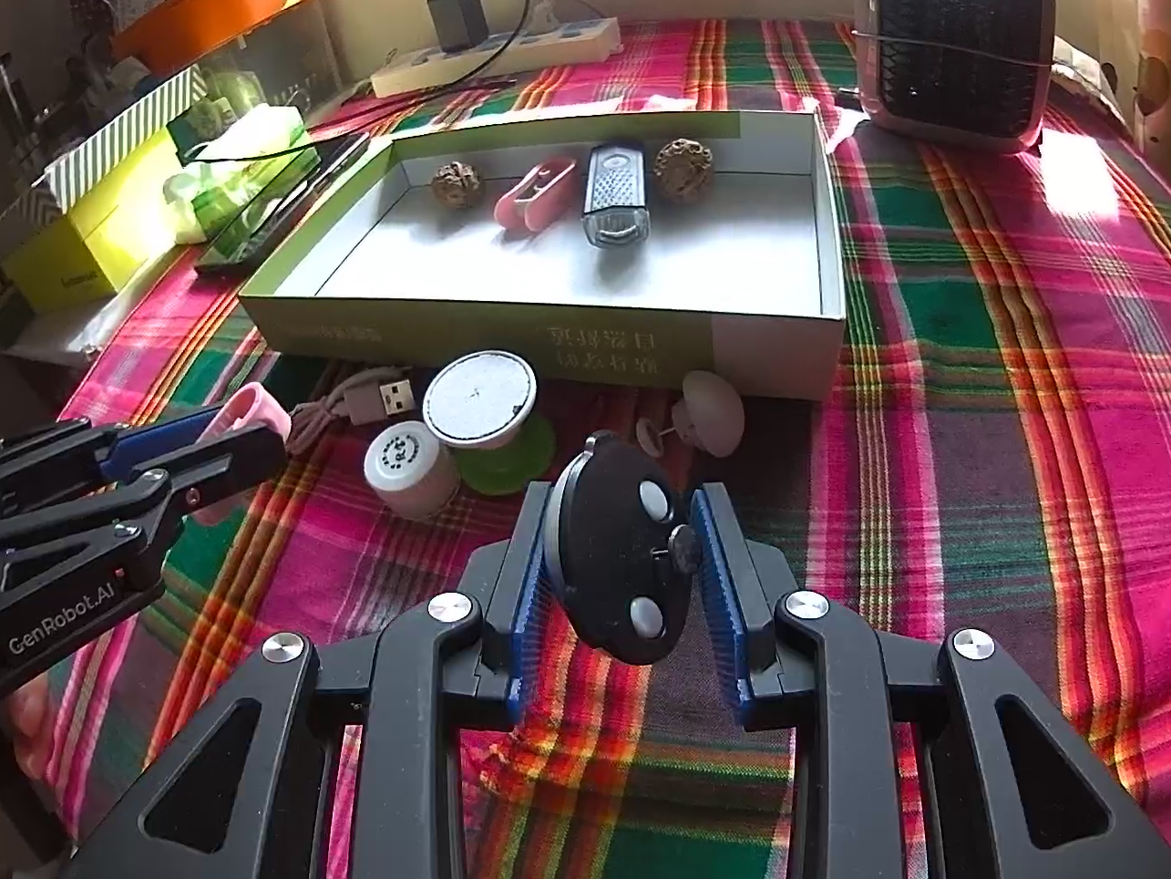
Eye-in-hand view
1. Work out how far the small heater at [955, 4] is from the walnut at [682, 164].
17.9 centimetres
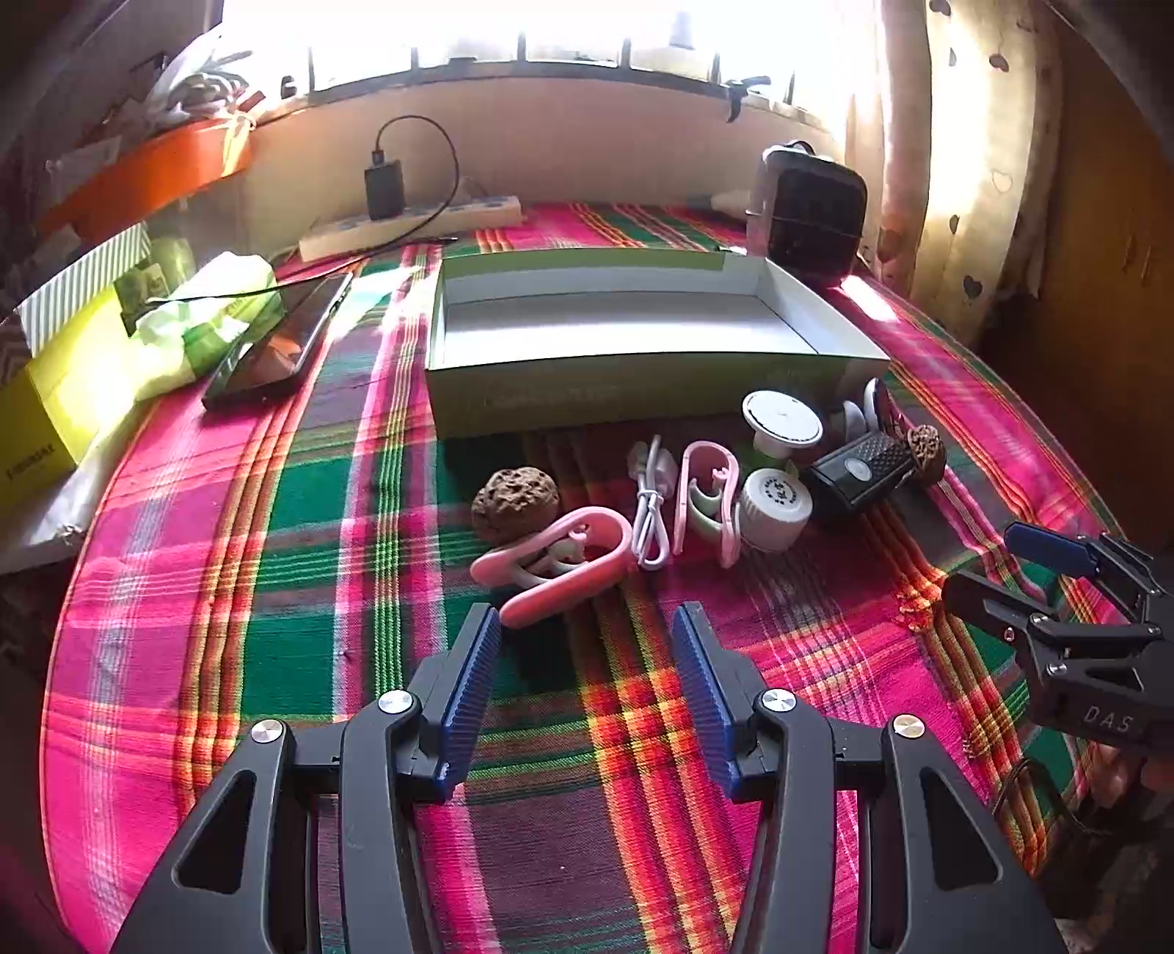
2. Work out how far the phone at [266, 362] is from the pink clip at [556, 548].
22.7 centimetres
